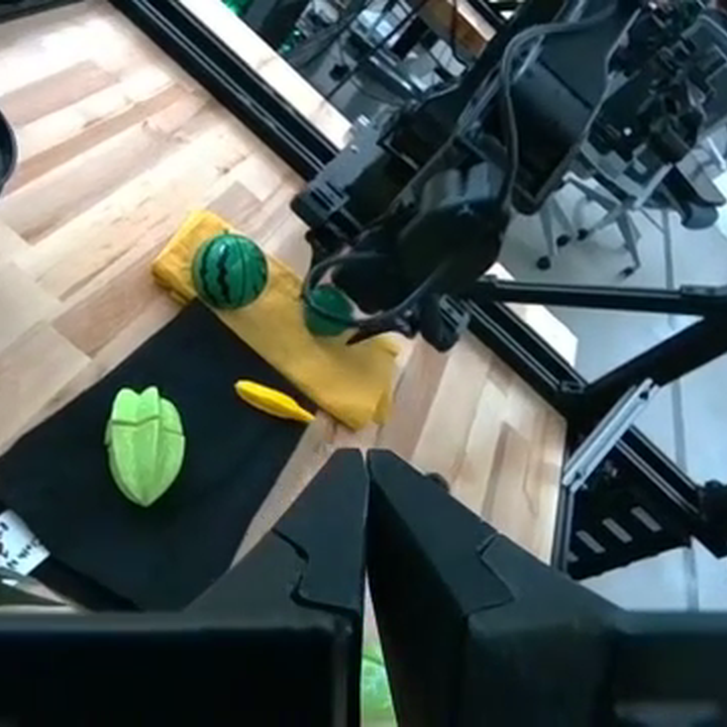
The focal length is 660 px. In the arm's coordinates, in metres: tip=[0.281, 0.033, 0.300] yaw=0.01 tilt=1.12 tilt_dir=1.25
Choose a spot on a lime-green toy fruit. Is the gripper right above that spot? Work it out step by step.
Lime-green toy fruit: pixel (142, 433)
Going straight down, the gripper lands: left of the image
Error right in the image ~ 0.039 m
Error up in the image ~ 0.174 m
Image right, in the arm's axes = (cos(yaw), sin(yaw)) = (cos(0.01), sin(0.01)) = (1.000, 0.010)
Image up, in the arm's axes = (-sin(yaw), cos(yaw)) = (-0.010, 1.000)
Move = error right * image right + error up * image up = 0.039 * (1.000, 0.010) + 0.174 * (-0.010, 1.000) = (0.037, 0.174) m
Goal = tip + move = (0.281, 0.033) + (0.037, 0.174) = (0.318, 0.207) m
Distance to move = sqrt(0.037**2 + 0.174**2) = 0.178 m
Lined up (within 0.02 m)? 0.178 >= 0.02, so no
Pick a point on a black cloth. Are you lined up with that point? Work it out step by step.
Black cloth: pixel (138, 556)
Going straight down, the gripper lands: left of the image
Error right in the image ~ 0.059 m
Error up in the image ~ 0.105 m
Image right, in the arm's axes = (cos(yaw), sin(yaw)) = (cos(0.01), sin(0.01)) = (1.000, 0.010)
Image up, in the arm's axes = (-sin(yaw), cos(yaw)) = (-0.010, 1.000)
Move = error right * image right + error up * image up = 0.059 * (1.000, 0.010) + 0.105 * (-0.010, 1.000) = (0.058, 0.106) m
Goal = tip + move = (0.281, 0.033) + (0.058, 0.106) = (0.339, 0.139) m
Distance to move = sqrt(0.058**2 + 0.106**2) = 0.121 m
Lined up (within 0.02 m)? 0.121 >= 0.02, so no
